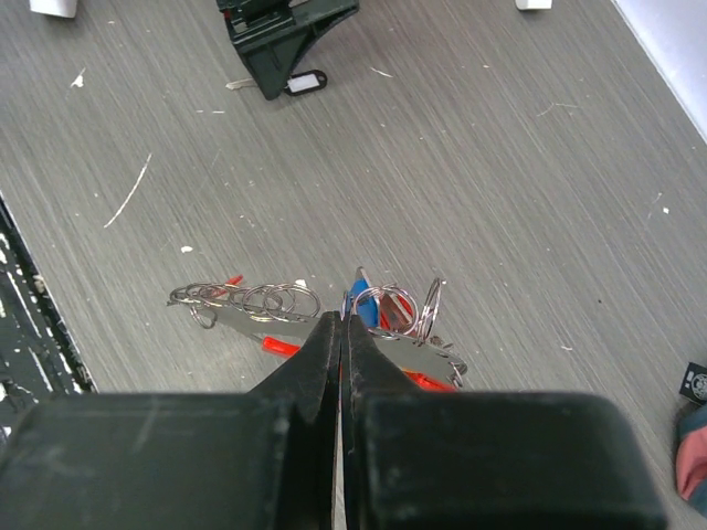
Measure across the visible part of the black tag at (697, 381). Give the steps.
Real size ~ 3.8 cm
Edges: (692, 401), (701, 367)
Apparent size = sqrt((701 - 692)**2 + (401 - 367)**2) = 35 px
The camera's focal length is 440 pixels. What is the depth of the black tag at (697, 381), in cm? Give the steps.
Depth = focal length * real size / apparent size = 440 * 3.8 / 35 = 47.8 cm
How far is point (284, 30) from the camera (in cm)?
32.6
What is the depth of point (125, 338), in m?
0.362
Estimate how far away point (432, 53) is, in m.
0.470
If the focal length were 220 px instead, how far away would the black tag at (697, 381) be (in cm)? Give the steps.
Depth = focal length * real size / apparent size = 220 * 3.8 / 35 = 23.9 cm
